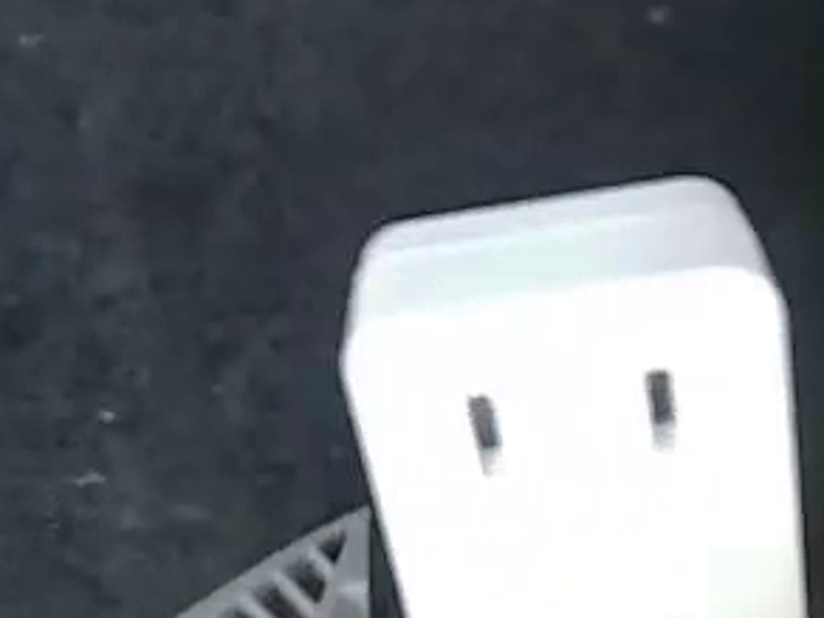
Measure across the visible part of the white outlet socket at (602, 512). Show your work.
True span ≈ 2.7 cm
Opposite edges: (389, 546), (795, 482)
Apparent span = √((795 - 389)² + (546 - 482)²) = 411 px
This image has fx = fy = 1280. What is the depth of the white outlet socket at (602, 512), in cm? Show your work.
Distance = focal length · true span / apparent span = 1280 · 2.7 / 411 = 8.4 cm
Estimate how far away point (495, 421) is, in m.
0.083
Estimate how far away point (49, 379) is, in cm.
10.0
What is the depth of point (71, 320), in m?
0.097
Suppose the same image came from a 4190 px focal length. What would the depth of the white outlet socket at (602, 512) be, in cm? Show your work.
Distance = focal length · true span / apparent span = 4190 · 2.7 / 411 = 27.5 cm
